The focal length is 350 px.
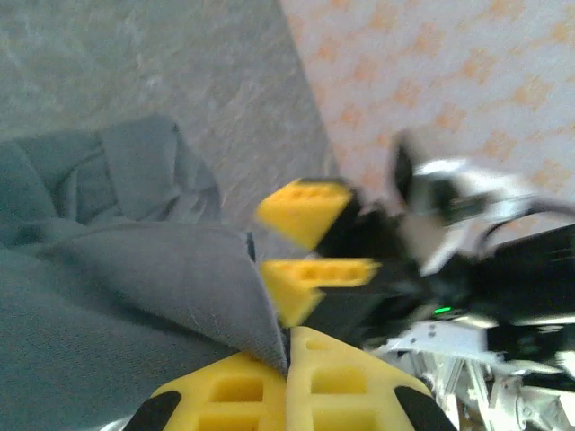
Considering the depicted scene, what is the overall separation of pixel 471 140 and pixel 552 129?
11.7 centimetres

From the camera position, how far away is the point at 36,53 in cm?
35.7

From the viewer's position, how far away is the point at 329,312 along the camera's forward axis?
7.51 inches

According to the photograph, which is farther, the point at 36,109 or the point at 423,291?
the point at 36,109

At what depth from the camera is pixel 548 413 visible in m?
1.124

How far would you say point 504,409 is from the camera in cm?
114.6

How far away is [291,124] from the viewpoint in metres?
0.651

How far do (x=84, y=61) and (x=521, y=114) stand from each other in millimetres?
637

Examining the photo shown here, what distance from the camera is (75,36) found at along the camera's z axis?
15.26 inches

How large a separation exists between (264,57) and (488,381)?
1.234 m

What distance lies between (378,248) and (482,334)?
0.129 meters

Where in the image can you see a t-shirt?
(117, 296)

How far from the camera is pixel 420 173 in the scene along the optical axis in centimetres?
19.1

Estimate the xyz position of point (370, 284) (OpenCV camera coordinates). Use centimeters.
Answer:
(4.8, 3.7, 19.2)

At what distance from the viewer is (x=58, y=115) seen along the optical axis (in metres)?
0.363

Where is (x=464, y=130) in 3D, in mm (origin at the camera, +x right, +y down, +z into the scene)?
(325, -154, 630)

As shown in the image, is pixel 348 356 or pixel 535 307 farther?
pixel 535 307

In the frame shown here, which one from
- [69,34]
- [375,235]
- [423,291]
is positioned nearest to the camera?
[423,291]
